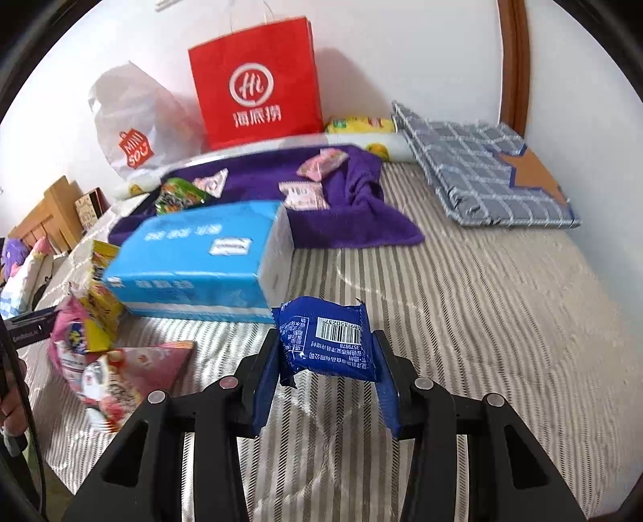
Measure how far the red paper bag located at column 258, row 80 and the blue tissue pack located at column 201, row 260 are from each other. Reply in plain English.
Just about 14.7 inches.
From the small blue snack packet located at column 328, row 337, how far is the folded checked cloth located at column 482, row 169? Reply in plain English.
Around 13.5 inches, point to point.
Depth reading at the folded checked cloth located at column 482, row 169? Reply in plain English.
About 11.3 inches from the camera.
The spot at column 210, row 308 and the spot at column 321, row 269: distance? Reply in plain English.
It's about 3.8 inches.
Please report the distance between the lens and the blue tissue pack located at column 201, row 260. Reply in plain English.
The blue tissue pack located at column 201, row 260 sits about 5.7 inches away.
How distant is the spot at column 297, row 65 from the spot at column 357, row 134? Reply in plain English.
About 6.4 inches apart.
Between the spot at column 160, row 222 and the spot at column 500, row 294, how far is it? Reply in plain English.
approx 12.0 inches
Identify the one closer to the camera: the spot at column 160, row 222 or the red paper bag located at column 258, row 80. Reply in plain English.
Going with the spot at column 160, row 222.
